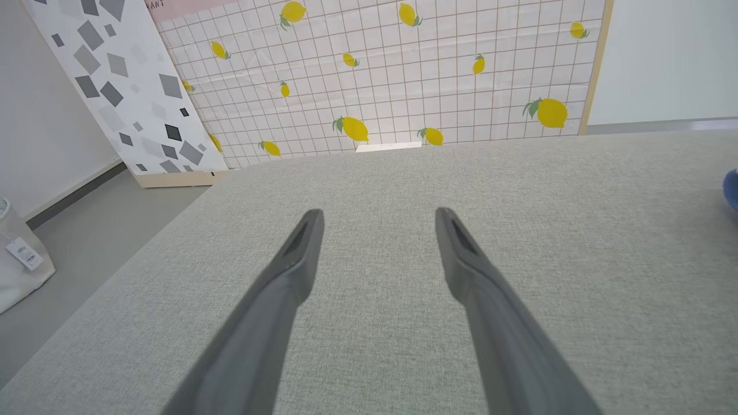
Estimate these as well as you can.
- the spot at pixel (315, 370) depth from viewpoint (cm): 18
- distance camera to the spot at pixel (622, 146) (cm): 33
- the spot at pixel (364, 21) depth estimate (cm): 77
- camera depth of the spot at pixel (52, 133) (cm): 132
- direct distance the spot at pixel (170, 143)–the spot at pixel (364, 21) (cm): 93
